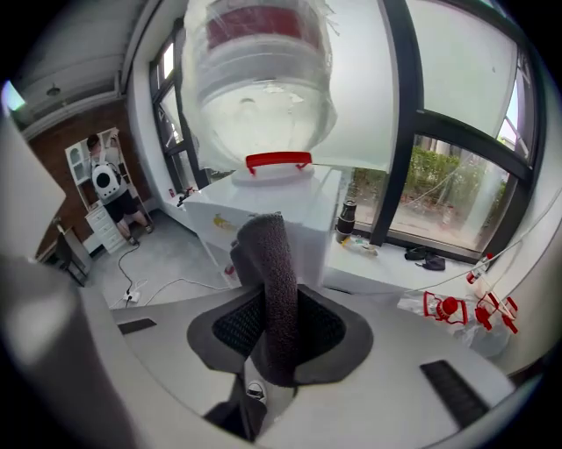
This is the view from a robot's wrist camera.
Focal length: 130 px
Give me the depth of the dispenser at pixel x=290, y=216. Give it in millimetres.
154 mm

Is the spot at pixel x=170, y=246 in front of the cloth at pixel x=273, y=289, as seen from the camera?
No

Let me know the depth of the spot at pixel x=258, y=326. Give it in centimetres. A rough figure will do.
8 cm

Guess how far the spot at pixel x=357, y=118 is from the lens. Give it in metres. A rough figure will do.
0.49 m

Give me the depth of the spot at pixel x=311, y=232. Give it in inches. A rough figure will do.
6 in

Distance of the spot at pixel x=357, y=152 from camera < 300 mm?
No

